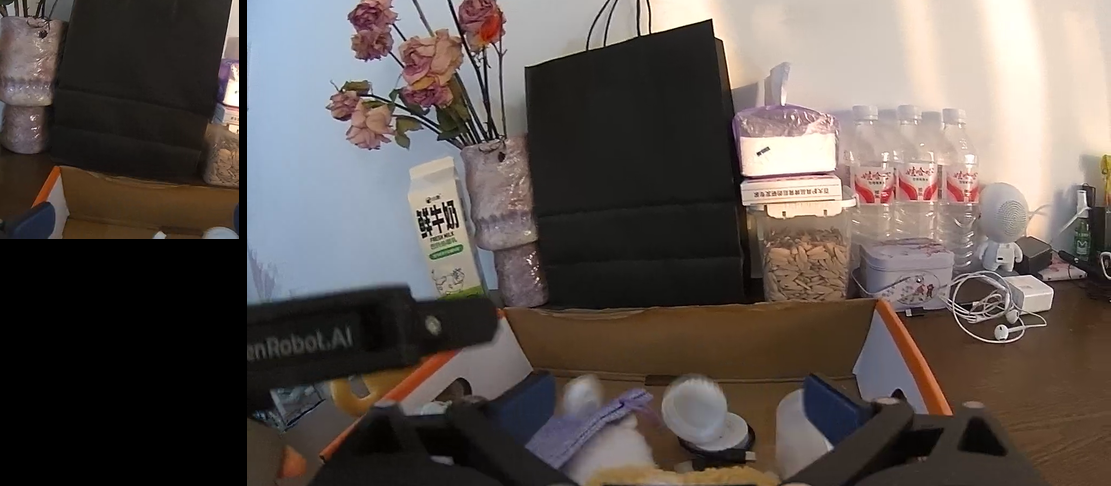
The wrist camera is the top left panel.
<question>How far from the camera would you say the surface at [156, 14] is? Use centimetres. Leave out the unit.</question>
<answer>42.4</answer>
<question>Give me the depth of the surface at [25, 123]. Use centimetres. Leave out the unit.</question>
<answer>48.5</answer>
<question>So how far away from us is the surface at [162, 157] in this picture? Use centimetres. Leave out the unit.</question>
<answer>47.4</answer>
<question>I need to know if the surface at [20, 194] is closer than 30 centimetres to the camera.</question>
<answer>No</answer>
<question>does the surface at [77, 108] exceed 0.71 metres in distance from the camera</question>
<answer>No</answer>
